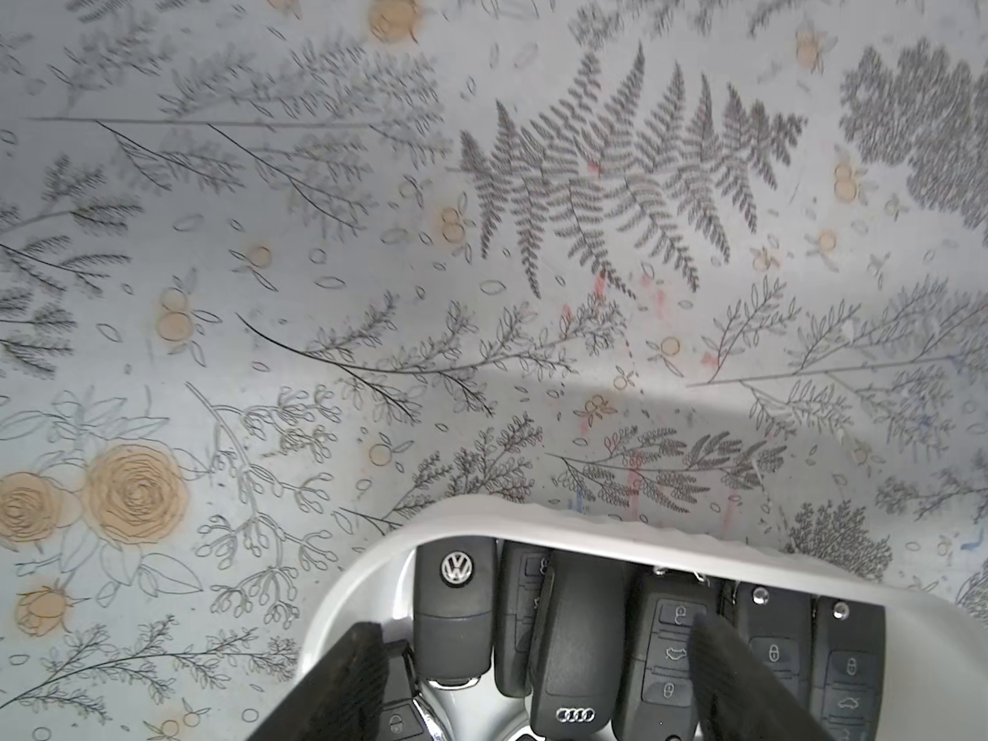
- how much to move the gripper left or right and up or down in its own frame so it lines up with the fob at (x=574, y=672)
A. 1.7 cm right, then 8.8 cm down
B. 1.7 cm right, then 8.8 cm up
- A
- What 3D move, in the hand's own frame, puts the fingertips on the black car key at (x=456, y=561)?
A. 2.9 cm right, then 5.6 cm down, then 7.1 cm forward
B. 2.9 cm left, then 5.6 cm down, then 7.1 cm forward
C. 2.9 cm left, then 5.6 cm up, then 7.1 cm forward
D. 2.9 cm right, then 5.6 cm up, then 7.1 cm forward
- B
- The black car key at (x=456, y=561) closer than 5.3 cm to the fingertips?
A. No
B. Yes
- A
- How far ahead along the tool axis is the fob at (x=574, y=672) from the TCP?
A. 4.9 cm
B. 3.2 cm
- A
